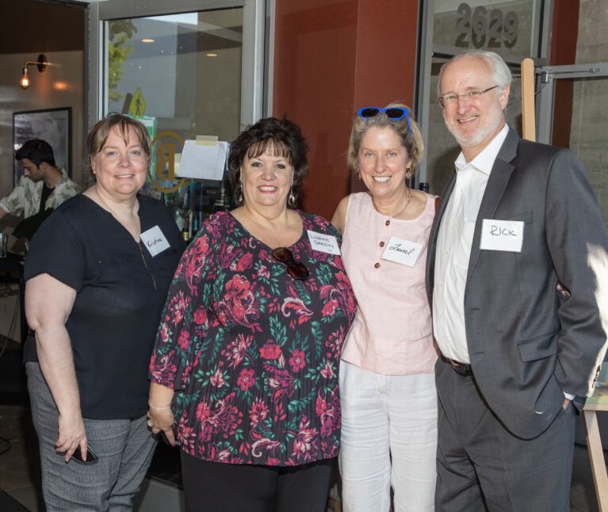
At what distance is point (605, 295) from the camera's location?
6.23 feet

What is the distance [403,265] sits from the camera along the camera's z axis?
232 cm

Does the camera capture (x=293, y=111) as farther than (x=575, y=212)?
Yes

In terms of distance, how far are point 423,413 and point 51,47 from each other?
23.2 ft

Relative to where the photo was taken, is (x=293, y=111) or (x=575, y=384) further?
(x=293, y=111)

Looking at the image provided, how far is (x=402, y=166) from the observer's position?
93.5 inches

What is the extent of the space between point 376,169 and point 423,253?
33 centimetres

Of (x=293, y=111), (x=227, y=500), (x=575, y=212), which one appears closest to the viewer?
(x=575, y=212)

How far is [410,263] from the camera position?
2.30 m

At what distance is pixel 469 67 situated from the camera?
2.10 metres

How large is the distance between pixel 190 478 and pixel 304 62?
1877 mm

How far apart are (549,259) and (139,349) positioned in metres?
1.33

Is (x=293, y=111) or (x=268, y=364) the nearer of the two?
(x=268, y=364)

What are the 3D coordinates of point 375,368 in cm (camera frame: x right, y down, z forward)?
(24, 37, 227)

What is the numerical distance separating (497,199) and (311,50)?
56.9 inches

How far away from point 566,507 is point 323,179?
1700mm

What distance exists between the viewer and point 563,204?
1876 millimetres

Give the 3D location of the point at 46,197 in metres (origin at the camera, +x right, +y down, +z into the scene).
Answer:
(-2.20, -0.50, 5.88)

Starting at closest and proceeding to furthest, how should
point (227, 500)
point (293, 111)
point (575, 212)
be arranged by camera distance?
point (575, 212) → point (227, 500) → point (293, 111)

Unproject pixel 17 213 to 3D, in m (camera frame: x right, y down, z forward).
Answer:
(-2.75, -0.41, 6.59)

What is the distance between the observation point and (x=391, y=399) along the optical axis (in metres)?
2.28

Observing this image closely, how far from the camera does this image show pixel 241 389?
2.16 meters

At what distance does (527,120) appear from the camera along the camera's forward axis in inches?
104
